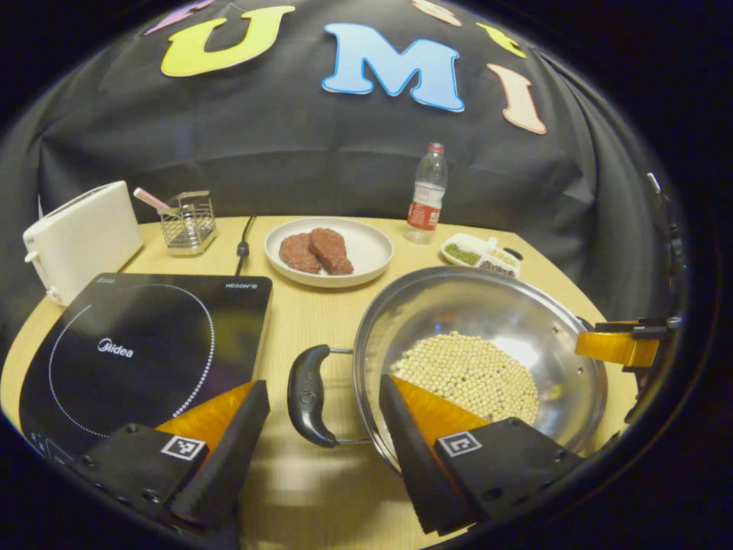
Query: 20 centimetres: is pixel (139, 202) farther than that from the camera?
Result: yes
